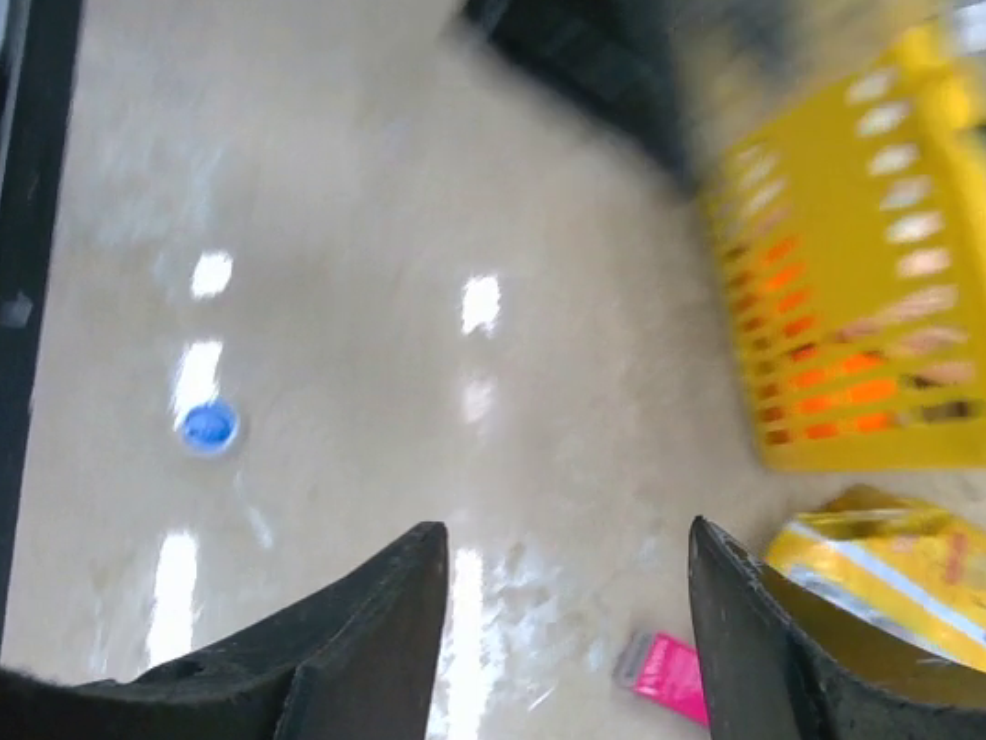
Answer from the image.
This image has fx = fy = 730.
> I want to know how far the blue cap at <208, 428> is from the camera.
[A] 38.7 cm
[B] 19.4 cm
A
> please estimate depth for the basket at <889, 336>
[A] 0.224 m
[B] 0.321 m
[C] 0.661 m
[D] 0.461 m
B
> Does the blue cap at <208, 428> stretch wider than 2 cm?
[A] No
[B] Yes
B
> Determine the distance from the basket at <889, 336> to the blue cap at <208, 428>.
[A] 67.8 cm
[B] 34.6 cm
B
